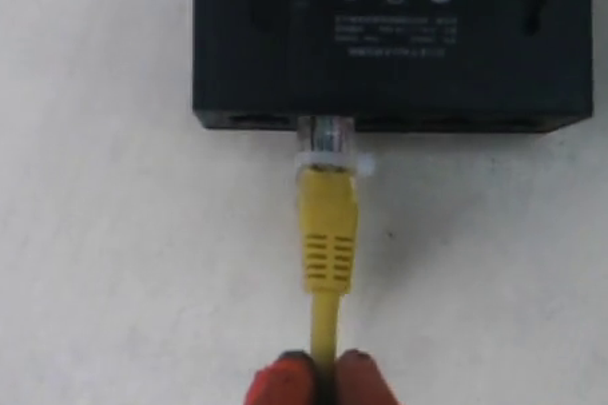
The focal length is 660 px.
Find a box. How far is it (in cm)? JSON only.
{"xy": [430, 64], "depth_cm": 12.7}
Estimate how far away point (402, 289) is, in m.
0.152
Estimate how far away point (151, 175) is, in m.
0.149
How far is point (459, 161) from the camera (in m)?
0.154
